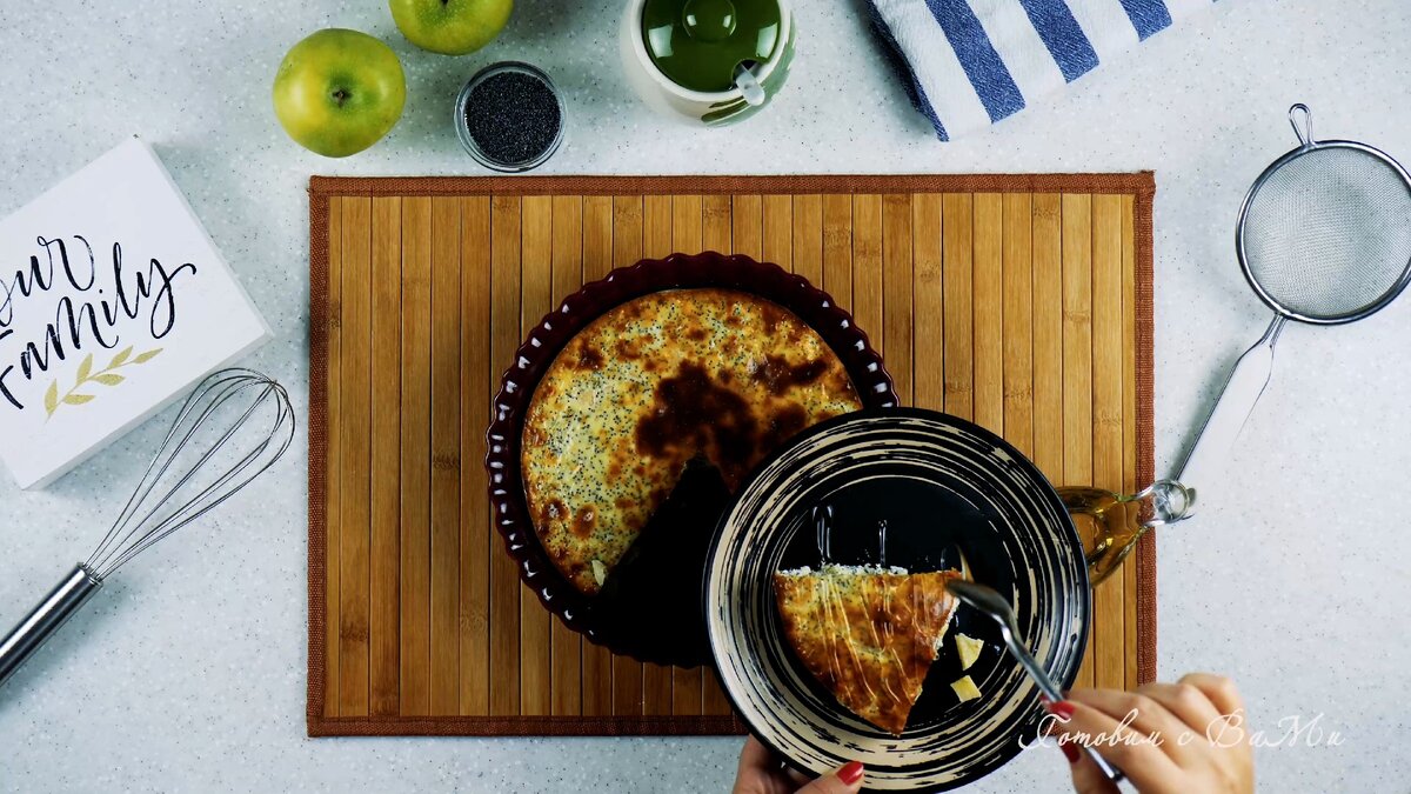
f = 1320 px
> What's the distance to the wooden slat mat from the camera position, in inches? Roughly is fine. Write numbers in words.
thirty inches
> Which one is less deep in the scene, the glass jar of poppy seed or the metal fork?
the metal fork
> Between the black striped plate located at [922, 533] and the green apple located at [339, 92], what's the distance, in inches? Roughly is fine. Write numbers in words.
fifteen inches
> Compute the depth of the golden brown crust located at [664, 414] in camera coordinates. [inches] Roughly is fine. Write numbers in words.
twenty-seven inches
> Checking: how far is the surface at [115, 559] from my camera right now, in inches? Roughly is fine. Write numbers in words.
thirty inches
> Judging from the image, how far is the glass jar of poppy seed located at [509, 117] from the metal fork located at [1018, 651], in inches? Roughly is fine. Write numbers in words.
sixteen inches
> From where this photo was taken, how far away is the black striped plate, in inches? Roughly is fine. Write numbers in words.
twenty-seven inches
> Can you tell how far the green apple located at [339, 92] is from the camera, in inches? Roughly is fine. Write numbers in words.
twenty-eight inches
